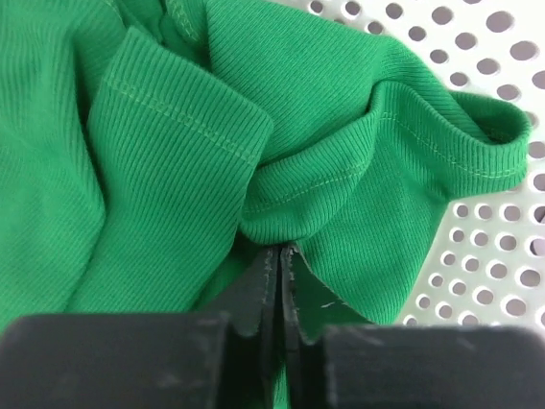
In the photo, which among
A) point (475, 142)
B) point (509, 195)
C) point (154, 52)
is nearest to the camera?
point (154, 52)

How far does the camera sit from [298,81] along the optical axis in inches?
4.48

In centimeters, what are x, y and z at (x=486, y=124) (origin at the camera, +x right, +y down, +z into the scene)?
(7.5, -2.8, 12.8)

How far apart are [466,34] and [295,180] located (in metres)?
0.071

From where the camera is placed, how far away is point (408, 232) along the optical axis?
14.1 centimetres

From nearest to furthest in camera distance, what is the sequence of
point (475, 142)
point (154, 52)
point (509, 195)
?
point (154, 52) → point (475, 142) → point (509, 195)

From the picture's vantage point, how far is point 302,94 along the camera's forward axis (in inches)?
4.50

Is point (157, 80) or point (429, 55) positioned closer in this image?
point (157, 80)

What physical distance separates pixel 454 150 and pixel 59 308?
0.455ft

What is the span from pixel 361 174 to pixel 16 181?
4.46 inches

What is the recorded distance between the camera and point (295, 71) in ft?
0.372

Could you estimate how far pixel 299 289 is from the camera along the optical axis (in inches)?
3.75

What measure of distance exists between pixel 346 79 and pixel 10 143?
109 millimetres

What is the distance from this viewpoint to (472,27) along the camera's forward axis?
0.112 metres

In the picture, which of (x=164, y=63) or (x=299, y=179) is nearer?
(x=164, y=63)

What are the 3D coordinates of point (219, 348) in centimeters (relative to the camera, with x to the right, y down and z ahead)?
(-0.5, 1.3, 3.5)

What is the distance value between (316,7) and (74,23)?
0.085m

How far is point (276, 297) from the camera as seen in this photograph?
103 mm

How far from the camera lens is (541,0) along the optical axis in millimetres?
97

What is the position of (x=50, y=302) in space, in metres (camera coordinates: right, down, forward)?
(-0.070, 0.031, 0.118)

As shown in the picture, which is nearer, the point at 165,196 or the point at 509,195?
the point at 165,196

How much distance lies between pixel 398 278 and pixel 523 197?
0.053 meters

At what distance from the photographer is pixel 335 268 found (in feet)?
0.441
